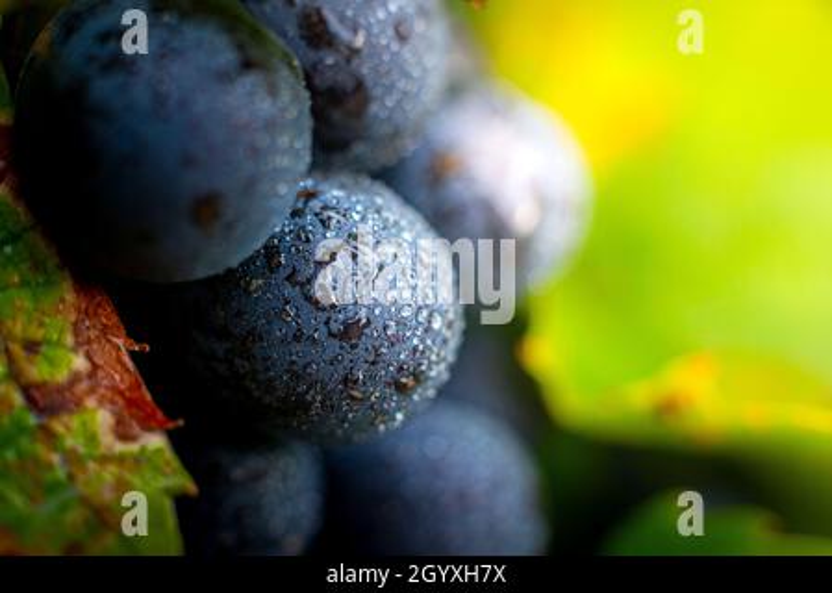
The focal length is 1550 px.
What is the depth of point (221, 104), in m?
0.07
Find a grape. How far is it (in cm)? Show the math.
Position in the image: (315, 334)
Edge pixels: (193, 371), (456, 304)
Size in the image = sqrt((456 - 193)^2 + (371 - 304)^2) = 271 px
Physical size ≈ 1.4 cm
Depth = focal length * physical size / size in the image = 1550 * 1.4 / 271 = 8.0 cm
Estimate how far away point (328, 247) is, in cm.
7.9
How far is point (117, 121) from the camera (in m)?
0.07
